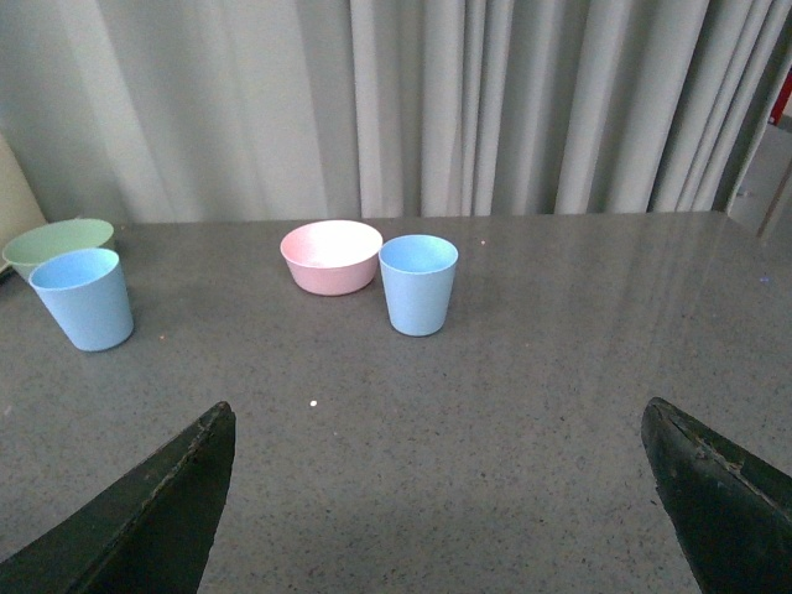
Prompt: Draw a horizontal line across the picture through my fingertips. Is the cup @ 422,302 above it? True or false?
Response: true

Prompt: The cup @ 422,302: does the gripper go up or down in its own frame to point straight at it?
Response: down

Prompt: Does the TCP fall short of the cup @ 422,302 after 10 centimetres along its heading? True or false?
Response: true

